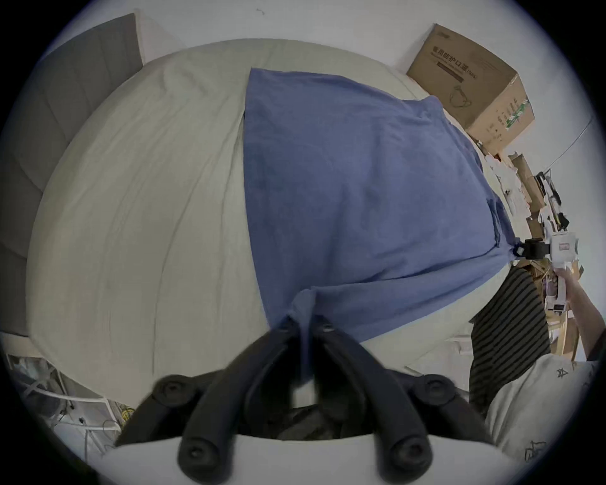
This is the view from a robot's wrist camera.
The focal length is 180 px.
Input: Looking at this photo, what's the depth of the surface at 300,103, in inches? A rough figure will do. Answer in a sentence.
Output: The estimated depth of the surface at 300,103 from the camera is 9 inches.
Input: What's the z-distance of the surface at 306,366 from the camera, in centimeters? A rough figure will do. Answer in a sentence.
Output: Relative to the camera, the surface at 306,366 sits at a depth of 9 centimeters.
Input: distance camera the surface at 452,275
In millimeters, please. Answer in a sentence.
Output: The z-distance from the camera to the surface at 452,275 is 178 millimeters.
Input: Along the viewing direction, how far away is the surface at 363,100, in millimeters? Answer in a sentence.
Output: The surface at 363,100 lies at roughly 268 millimeters from the camera.
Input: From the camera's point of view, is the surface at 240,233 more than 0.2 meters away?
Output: No
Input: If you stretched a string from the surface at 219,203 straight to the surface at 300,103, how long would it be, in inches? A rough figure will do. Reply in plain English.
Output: Straight-line distance, the surface at 219,203 to the surface at 300,103: 8 inches.
